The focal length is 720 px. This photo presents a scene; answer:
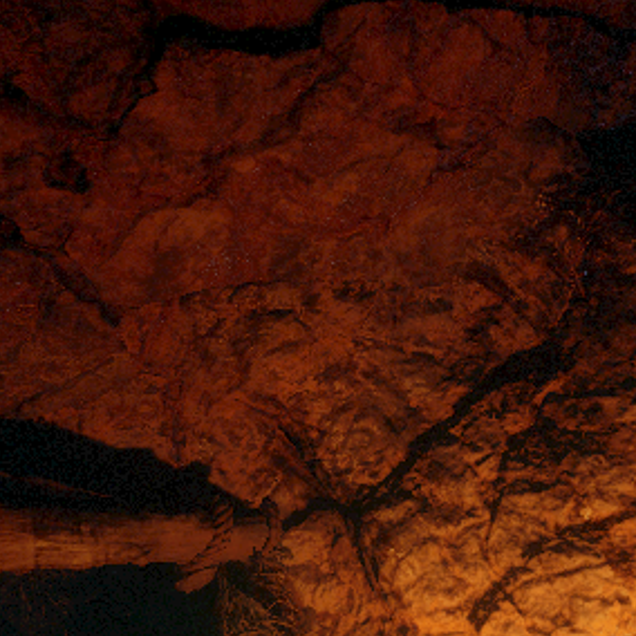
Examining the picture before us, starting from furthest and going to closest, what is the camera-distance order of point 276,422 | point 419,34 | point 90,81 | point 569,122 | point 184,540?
point 276,422, point 184,540, point 569,122, point 419,34, point 90,81

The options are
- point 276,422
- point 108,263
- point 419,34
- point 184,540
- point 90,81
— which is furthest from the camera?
point 276,422

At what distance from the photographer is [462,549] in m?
4.24

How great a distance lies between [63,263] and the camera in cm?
329

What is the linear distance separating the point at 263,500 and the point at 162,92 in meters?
2.91

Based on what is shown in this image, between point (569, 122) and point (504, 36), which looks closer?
point (504, 36)

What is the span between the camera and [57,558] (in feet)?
11.7

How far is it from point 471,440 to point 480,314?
2.60 ft

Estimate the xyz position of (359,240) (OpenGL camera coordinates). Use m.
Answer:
(0.24, 0.40, -3.79)

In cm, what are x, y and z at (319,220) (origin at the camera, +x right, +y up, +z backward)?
(3, 46, -351)

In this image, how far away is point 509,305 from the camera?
4359mm

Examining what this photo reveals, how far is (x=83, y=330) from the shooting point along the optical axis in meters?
3.66

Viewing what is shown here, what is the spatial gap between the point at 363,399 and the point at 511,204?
56.8 inches

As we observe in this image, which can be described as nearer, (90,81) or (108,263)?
(90,81)

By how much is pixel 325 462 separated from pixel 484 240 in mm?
1641

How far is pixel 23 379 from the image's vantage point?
3.76 m

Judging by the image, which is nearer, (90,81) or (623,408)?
(90,81)

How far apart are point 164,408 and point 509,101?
8.46 feet

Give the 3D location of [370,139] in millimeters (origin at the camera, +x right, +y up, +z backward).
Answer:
(245, 752, -3094)

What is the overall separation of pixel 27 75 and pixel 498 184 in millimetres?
2318

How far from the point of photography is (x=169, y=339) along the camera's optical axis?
3.84 meters

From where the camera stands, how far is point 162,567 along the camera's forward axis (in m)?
5.11

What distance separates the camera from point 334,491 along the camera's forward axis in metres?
4.42
